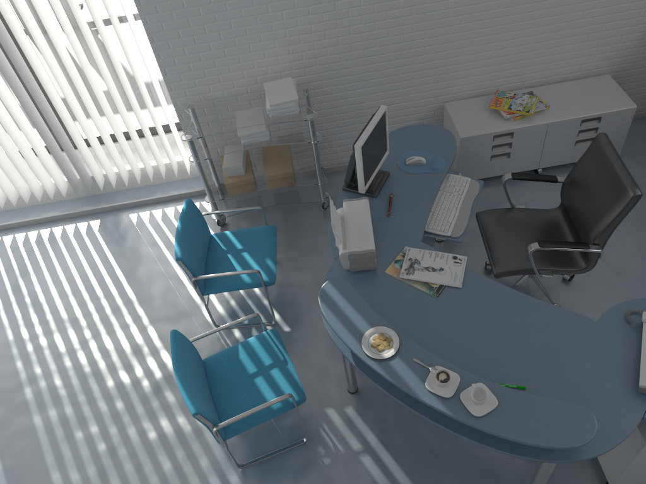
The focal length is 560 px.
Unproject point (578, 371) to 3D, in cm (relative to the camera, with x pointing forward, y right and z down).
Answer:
(232, 106, 54)

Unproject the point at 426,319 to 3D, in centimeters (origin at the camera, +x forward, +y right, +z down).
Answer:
(258, 48, 36)

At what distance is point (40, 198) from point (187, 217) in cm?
181

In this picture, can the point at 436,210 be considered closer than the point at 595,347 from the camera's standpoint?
No

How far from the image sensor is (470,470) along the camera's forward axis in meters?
2.84

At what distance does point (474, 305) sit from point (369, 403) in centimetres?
94

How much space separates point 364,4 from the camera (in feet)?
11.6

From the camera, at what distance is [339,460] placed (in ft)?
9.69

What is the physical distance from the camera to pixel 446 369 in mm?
2234

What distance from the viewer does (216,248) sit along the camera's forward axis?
3.54 meters

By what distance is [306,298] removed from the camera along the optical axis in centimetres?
368

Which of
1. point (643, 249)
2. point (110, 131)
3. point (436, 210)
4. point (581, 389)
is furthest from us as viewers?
point (110, 131)

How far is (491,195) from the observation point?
4110mm

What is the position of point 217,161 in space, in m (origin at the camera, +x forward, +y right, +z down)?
(4.31, -0.81, -0.62)

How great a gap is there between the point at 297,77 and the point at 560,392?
2.63 m

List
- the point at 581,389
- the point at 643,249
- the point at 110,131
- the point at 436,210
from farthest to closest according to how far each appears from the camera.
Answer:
the point at 110,131 > the point at 643,249 > the point at 436,210 > the point at 581,389

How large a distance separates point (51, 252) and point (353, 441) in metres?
2.74

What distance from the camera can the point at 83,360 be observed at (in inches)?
141

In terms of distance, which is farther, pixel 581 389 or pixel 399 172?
pixel 399 172

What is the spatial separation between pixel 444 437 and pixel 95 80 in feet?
10.5

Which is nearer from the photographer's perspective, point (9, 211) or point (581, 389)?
point (581, 389)

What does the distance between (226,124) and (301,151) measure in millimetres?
766

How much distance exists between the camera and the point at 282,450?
9.90ft
